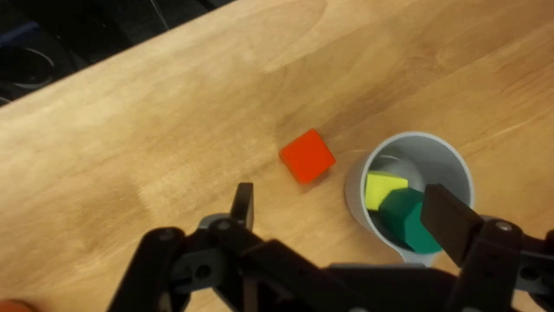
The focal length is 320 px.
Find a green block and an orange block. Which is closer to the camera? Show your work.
Green block: at (401, 205), depth ~ 22.4 cm
Orange block: at (306, 156), depth ~ 25.1 cm
Compare the depths: 22.4 < 25.1
Answer: green block
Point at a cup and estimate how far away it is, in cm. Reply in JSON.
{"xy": [414, 155], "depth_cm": 26.9}
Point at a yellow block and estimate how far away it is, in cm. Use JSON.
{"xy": [383, 182], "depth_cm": 25.1}
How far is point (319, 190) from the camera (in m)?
0.280
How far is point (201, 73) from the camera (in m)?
0.277
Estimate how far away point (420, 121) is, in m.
0.295
